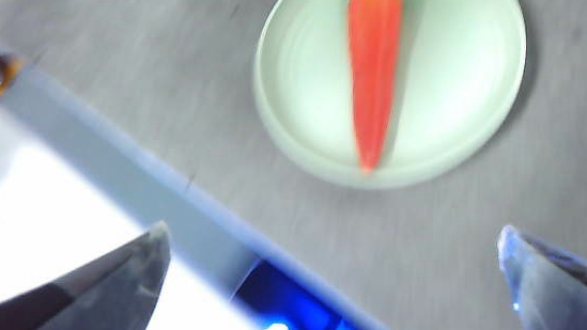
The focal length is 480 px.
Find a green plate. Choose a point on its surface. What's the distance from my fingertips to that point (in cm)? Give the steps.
Where the fingertips would meet: at (338, 239), depth ≈ 13.4 cm
Green plate: at (462, 38), depth ≈ 37.0 cm
Forward = object depth - fingertip depth = 37.0 - 13.4 = 23.6 cm
Right of the fingertips ≈ 9.5 cm
Down from the fingertips ≈ -10.9 cm
Distance = sqrt(forward^2 + right^2 + down^2) = sqrt(23.6^2 + 9.5^2 + (-10.9)^2) = 27.7 cm
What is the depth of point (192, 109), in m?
0.413
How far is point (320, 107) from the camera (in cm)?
38.3
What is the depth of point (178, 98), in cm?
41.9
